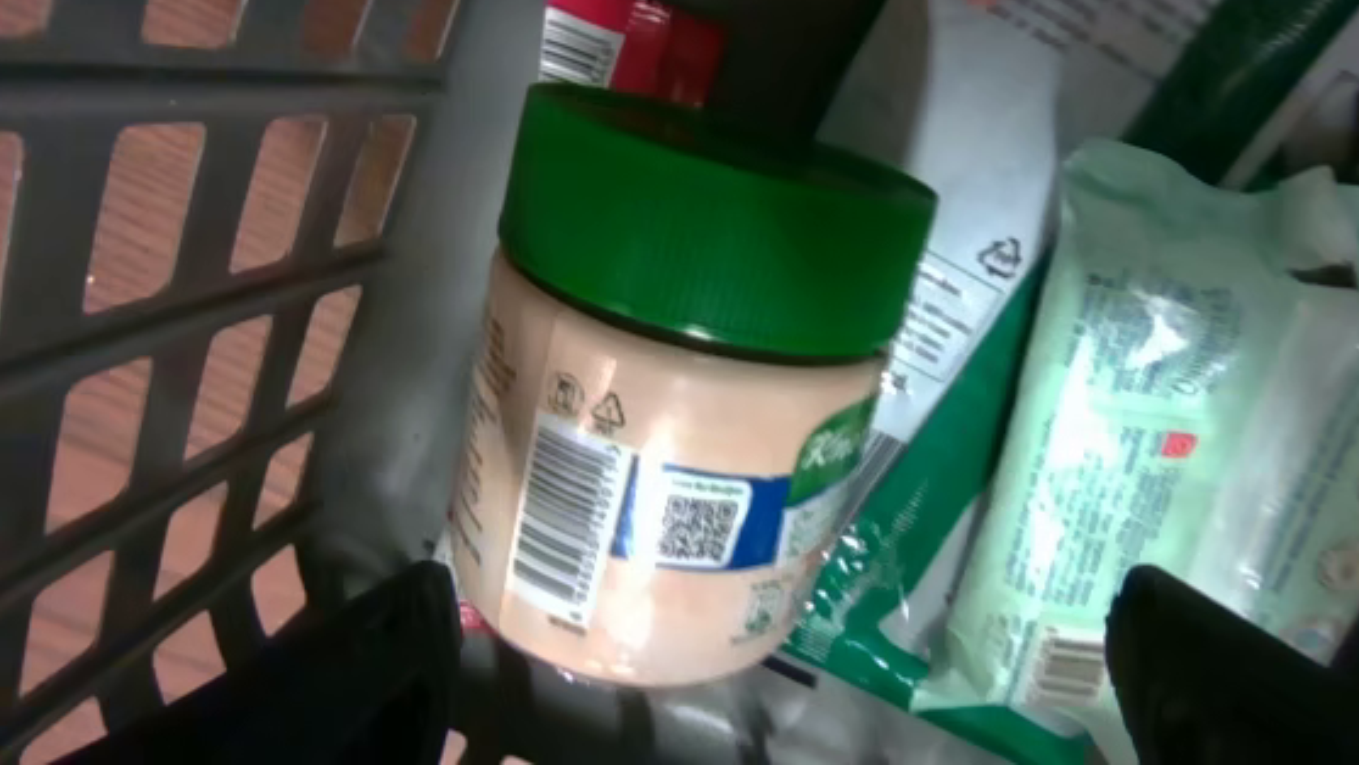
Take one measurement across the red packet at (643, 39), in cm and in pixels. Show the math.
Real size: about 3.3 cm
Edges: (546, 22), (721, 53)
Size in pixels = sqrt((721 - 546)^2 + (53 - 22)^2) = 178 px
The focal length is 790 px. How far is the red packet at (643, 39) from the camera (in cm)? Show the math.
Depth = focal length * real size / size in pixels = 790 * 3.3 / 178 = 14.6 cm
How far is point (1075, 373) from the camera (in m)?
0.14
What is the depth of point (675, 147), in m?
0.10
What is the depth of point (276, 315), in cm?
13.4
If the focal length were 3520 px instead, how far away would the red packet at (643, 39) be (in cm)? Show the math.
Depth = focal length * real size / size in pixels = 3520 * 3.3 / 178 = 65.3 cm
